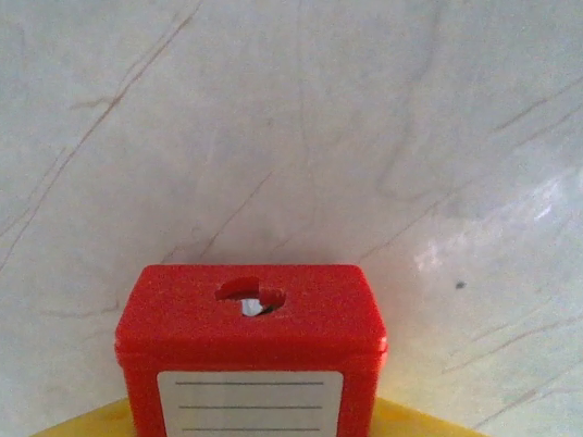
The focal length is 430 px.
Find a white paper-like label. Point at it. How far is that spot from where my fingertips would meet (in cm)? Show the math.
Where the fingertips would meet: pixel (253, 419), depth ~ 9.3 cm
White paper-like label: pixel (247, 433), depth ~ 6.8 cm
Ahead = object depth - fingertip depth = 6.8 - 9.3 = -2.5 cm
Right of the fingertips ~ -0.1 cm
Down from the fingertips ~ -0.7 cm
Straight-line distance = sqrt(ahead**2 + right**2 + down**2) = sqrt((-2.5)**2 + (-0.1)**2 + (-0.7)**2) = 2.6 cm
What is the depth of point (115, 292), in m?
0.085
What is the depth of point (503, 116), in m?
0.069
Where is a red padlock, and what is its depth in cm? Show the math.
Position in the image: (251, 362)
Edge pixels: (128, 391), (374, 391)
Size in pixels = 374 - 128 = 246 px
True size ~ 3.7 cm
Distance = focal length * true size / size in pixels = 430 * 3.7 / 246 = 6.5 cm
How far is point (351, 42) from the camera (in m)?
0.066
